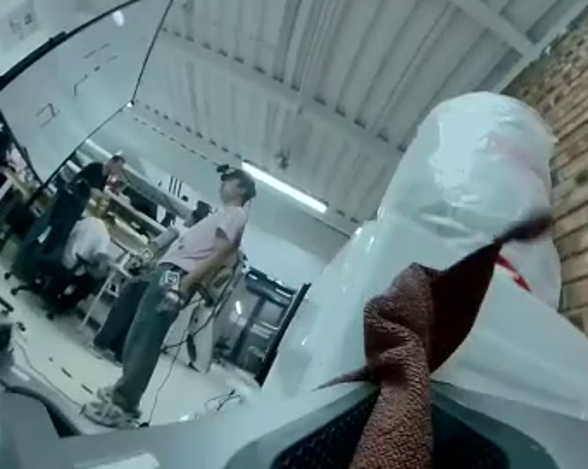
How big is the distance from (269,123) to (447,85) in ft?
6.78

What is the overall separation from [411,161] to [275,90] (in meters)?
2.72

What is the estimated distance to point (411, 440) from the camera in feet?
0.21

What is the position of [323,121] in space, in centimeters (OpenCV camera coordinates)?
(24.7, -115.4, 261.3)

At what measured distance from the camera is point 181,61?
3022mm

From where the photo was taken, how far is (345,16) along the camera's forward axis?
178.8cm

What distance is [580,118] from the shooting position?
41.5 cm

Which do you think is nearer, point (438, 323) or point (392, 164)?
point (438, 323)

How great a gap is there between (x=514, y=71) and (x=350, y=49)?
136.3cm

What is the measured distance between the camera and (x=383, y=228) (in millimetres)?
152

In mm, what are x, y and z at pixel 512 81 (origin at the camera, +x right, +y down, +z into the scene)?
(1168, -953, 1042)

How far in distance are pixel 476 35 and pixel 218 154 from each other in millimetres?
3762

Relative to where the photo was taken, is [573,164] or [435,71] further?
[435,71]

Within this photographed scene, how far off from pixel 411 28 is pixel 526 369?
90.83 inches

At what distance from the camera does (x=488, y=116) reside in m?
0.32

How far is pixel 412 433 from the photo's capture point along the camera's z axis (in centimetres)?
6.7

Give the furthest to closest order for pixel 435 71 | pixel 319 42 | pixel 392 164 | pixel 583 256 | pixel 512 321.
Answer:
pixel 392 164 > pixel 319 42 > pixel 435 71 > pixel 583 256 > pixel 512 321

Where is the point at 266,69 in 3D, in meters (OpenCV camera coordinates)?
(-0.382, -1.704, 2.643)

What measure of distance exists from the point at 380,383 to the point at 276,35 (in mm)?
2901

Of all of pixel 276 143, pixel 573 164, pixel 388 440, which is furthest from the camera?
pixel 276 143

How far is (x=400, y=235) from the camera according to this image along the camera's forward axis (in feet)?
0.49

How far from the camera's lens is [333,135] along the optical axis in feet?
8.75

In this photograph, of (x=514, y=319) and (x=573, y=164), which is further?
(x=573, y=164)
